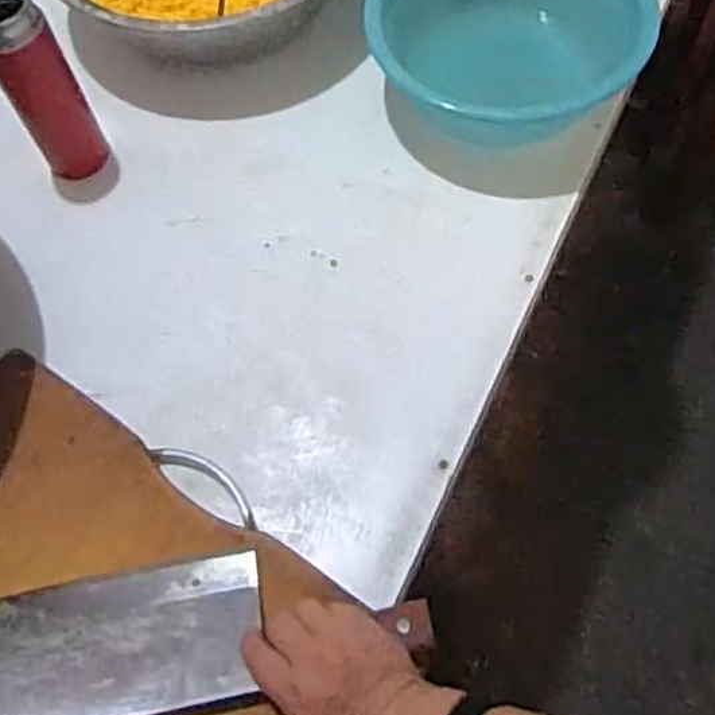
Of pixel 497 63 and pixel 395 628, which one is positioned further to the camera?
pixel 497 63

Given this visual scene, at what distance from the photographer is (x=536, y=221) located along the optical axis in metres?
0.777

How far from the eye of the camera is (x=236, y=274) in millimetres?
783

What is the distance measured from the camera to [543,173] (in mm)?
806

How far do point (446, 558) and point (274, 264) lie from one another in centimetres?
86.6

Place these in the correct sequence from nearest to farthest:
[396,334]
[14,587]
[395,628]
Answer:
[395,628]
[14,587]
[396,334]

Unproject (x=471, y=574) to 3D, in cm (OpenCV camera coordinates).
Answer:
(20.5, 38.1, 149.2)

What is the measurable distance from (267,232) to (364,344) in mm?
157

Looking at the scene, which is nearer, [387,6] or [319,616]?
[319,616]

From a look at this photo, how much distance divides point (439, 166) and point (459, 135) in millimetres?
37

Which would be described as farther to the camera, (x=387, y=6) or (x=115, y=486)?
(x=387, y=6)

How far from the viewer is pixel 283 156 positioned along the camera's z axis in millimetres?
840

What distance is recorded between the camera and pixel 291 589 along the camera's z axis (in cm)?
62.4

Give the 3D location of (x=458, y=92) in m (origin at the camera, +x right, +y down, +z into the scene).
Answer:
(0.101, -0.265, 0.788)

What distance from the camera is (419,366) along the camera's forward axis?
28.75 inches

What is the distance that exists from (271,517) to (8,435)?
9.42 inches

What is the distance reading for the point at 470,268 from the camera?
76.6 centimetres

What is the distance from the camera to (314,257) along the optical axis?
78.7cm

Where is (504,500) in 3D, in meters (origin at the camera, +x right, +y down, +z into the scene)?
(0.262, 0.249, 1.478)

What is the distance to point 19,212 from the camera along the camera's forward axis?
2.628 feet

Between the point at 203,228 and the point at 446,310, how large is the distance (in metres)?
0.258

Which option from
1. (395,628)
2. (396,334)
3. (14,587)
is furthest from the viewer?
(396,334)

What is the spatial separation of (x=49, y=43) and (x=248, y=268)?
27.1 centimetres
